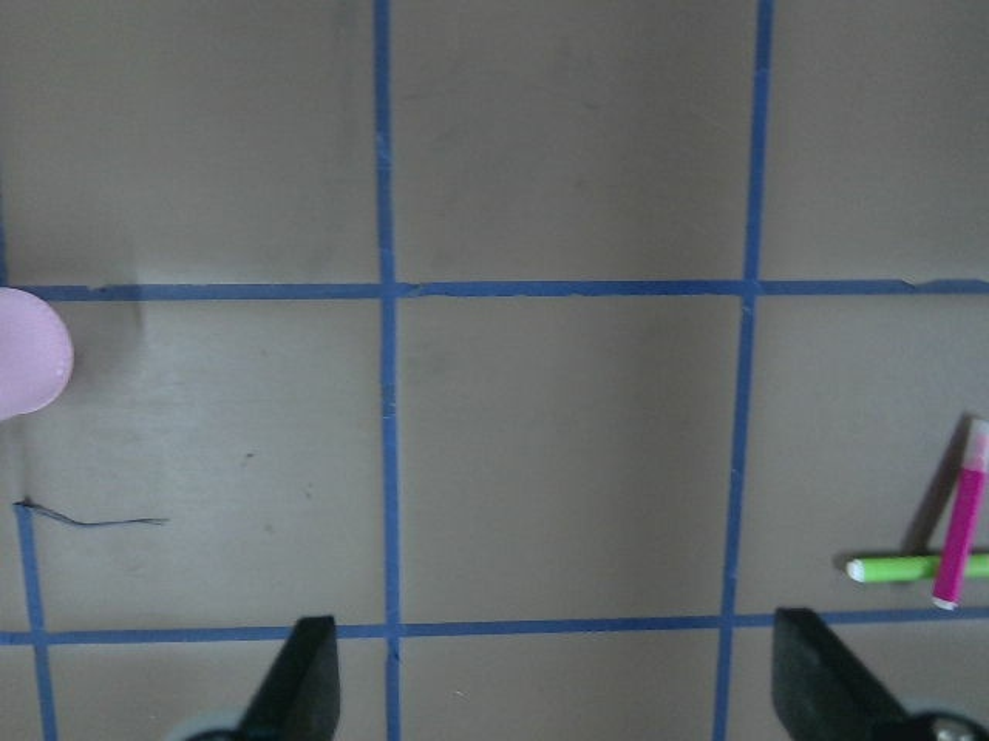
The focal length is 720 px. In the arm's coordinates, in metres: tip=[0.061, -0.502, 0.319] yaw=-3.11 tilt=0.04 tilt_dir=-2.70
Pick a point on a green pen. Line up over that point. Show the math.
Green pen: at (876, 570)
Where the gripper would land: (499, 410)
Offset right in the picture ≈ 0.260 m
Offset up in the picture ≈ -0.118 m
Picture right, in the arm's axes = (cos(yaw), sin(yaw)) = (cos(-3.11), sin(-3.11)) = (-1.000, -0.032)
Picture up, in the arm's axes = (-sin(yaw), cos(yaw)) = (0.032, -1.000)
Move = offset right × picture right + offset up × picture up = 0.260 × (-1.000, -0.032) + (-0.118) × (0.032, -1.000) = (-0.264, 0.110) m
Goal = tip + move = (0.061, -0.502) + (-0.264, 0.110) = (-0.203, -0.392) m
Distance to move = √((-0.264)² + 0.110²) = 0.286 m
Already lined up (within 0.02 m)? 0.286 ≥ 0.02, so no
